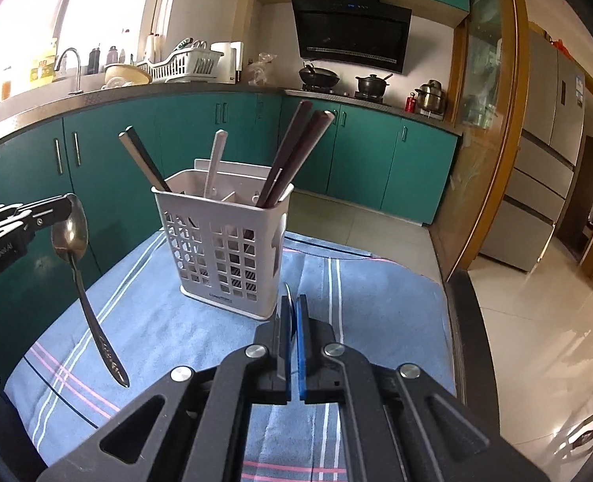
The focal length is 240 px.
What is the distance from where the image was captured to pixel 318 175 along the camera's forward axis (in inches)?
71.00

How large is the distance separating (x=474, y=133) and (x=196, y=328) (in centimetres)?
166.1

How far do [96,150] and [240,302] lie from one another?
0.642 meters

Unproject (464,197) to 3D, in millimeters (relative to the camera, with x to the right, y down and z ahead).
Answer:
(991, -259, 1168)

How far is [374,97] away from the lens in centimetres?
156.3

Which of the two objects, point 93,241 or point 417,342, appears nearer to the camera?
point 417,342

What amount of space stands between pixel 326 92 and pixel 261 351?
77.15 inches

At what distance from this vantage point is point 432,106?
1.524 meters

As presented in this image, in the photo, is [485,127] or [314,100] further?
[314,100]

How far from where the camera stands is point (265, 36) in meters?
1.700

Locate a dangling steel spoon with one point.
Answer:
[71,239]

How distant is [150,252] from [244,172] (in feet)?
0.793

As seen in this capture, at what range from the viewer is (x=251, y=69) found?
135.9 cm

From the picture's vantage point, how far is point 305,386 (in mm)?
67

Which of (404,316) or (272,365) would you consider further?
(404,316)

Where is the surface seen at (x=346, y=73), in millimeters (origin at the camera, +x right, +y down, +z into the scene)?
(431, -1450, 1707)

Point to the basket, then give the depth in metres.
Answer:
[219, 254], 0.257 metres

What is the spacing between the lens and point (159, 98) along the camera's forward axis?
2.106 ft

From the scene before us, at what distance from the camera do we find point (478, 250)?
1201 mm
